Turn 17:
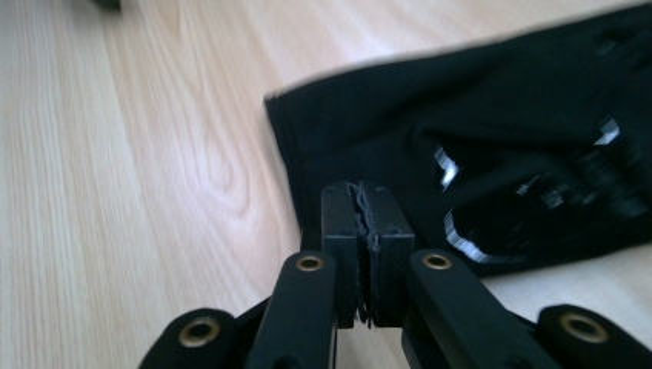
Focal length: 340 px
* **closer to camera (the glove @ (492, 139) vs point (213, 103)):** glove @ (492, 139)
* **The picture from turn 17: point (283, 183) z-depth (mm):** 131
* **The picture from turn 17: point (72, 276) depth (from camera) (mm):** 130
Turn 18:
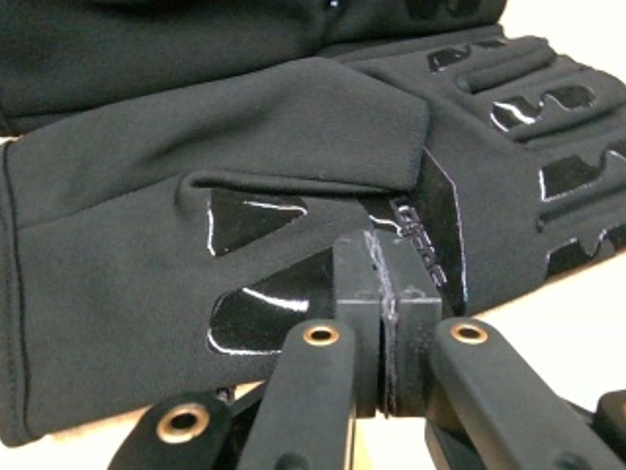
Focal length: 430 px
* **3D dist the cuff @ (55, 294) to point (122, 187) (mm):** 40
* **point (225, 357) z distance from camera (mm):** 109
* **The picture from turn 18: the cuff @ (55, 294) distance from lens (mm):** 120
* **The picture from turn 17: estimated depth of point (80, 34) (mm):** 192
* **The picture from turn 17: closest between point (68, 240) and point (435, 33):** point (68, 240)
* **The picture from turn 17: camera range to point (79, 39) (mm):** 190
